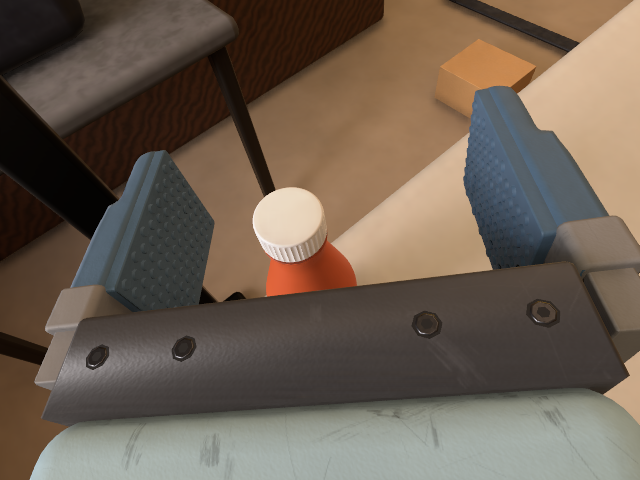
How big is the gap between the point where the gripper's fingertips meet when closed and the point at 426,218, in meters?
0.256

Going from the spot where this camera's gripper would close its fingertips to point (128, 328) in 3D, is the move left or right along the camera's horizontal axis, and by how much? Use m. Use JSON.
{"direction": "left", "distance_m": 0.038}

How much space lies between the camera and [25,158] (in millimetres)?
430

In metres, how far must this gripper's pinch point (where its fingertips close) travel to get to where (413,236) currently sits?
0.244

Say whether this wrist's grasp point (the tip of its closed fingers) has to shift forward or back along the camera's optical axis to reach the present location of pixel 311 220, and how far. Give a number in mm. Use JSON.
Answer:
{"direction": "forward", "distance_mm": 45}

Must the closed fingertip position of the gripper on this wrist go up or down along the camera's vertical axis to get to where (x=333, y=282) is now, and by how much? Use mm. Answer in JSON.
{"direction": "down", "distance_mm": 49}

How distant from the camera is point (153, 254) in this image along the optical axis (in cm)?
10.6

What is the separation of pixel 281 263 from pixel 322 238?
2.4 cm

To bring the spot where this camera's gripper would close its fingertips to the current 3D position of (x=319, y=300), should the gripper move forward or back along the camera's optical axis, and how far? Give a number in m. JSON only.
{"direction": "back", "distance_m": 0.060}

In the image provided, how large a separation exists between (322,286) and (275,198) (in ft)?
0.191

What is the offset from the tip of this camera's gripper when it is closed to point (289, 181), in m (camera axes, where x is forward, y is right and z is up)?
(1.258, -0.113, 0.189)

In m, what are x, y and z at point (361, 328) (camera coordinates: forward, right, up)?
(0.064, 0.007, -0.015)

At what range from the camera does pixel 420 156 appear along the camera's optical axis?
137.6cm

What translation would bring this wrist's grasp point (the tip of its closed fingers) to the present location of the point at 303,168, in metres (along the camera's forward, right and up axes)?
(1.281, -0.062, 0.242)

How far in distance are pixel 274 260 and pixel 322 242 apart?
1.00 inches

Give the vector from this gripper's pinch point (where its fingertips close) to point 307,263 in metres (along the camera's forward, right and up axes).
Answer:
(0.063, -0.007, -0.037)

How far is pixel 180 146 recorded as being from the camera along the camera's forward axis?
1517mm

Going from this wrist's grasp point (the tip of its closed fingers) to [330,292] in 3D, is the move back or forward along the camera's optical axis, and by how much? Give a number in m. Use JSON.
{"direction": "back", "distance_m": 0.060}

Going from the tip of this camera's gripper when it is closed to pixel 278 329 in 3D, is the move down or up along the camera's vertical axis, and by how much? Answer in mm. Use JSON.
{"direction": "down", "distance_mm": 41}

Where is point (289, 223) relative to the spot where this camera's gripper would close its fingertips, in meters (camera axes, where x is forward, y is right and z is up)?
(0.045, -0.015, -0.017)
